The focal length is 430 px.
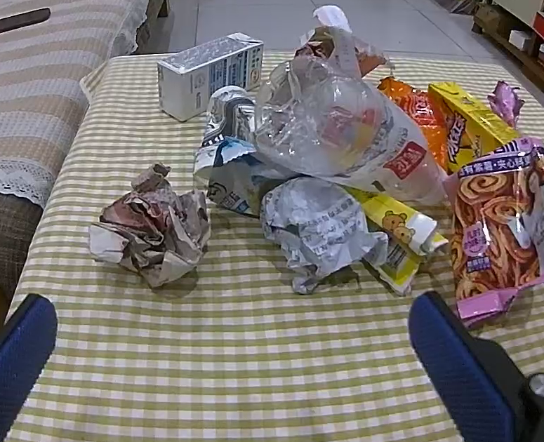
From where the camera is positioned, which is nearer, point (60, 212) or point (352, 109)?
point (352, 109)

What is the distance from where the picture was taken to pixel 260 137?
22.0cm

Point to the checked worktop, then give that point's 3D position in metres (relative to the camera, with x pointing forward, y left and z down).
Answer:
[238, 436], at (0.198, 0.015, 0.109)

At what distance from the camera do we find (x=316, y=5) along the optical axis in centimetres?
200.3

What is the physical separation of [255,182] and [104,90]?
0.268 metres

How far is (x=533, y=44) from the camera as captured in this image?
144.8 cm

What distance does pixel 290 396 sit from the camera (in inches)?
8.50

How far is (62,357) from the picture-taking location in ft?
0.708

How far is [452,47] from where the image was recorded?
1.714m

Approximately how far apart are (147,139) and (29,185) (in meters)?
0.160

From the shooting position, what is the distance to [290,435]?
20.0 cm

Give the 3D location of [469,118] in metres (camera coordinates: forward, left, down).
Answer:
(0.318, -0.162, -0.079)

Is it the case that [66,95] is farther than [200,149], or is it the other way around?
[66,95]

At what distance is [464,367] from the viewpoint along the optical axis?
0.085m

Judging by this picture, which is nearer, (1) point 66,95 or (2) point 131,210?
(2) point 131,210

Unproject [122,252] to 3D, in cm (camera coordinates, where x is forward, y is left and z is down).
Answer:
(22.0, 7.9, 1.8)

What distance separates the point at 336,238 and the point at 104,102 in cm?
29.3

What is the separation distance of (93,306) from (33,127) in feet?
1.115
